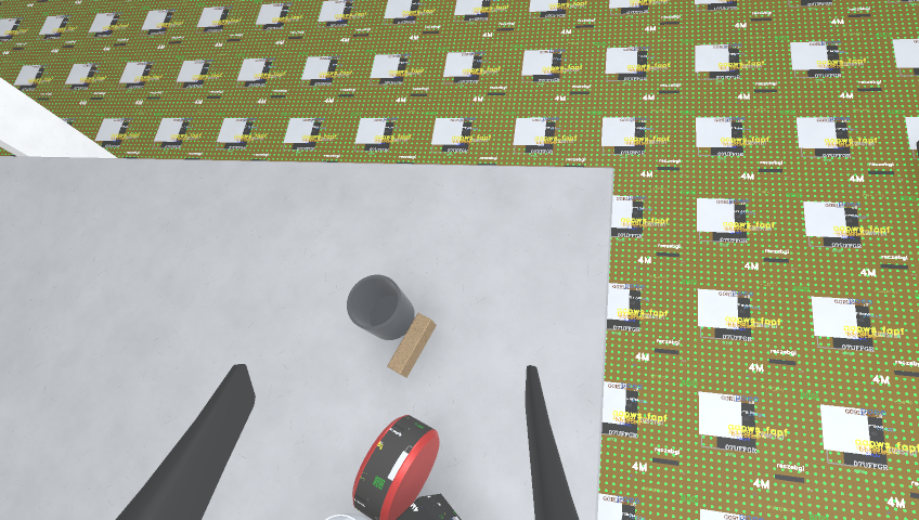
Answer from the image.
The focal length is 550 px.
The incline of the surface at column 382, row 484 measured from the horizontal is 13°.
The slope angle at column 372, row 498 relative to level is 34°.
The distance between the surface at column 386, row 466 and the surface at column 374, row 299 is 0.182 metres.
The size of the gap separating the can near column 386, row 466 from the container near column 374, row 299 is 0.081 metres.
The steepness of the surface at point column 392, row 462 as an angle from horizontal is 11°.
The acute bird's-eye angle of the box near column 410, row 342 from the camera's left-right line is 60°.
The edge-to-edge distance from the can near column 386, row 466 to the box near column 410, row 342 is 0.043 metres.
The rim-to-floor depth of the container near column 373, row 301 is 0.050 metres.
